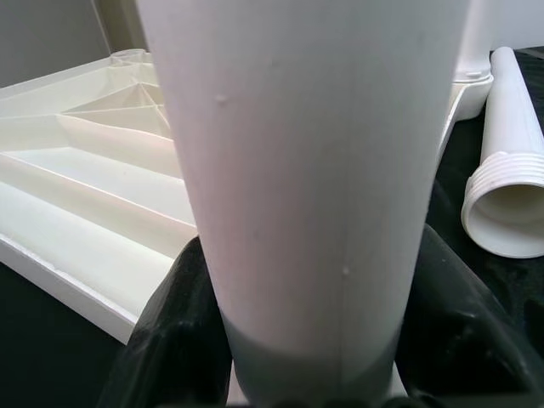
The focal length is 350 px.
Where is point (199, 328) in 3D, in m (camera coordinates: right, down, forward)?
(-0.012, 0.021, 0.056)

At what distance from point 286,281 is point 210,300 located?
0.02 metres

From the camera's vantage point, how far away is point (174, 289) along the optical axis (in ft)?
0.20

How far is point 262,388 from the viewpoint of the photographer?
0.07 m

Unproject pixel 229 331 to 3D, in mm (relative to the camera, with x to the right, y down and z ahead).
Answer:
(-8, 24, 62)

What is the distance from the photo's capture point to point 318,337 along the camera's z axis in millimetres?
54

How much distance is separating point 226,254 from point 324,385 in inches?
1.19

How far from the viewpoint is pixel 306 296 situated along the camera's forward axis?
5.1cm

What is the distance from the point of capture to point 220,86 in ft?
0.15

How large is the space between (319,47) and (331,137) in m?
0.01

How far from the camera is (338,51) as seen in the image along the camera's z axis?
4.2 cm

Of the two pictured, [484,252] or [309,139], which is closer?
[309,139]

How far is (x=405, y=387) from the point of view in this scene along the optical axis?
0.206ft

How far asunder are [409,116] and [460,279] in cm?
2.9

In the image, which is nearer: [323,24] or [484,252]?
[323,24]

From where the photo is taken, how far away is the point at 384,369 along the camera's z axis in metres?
0.06

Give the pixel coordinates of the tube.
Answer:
(307,171)

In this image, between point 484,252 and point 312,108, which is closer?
point 312,108
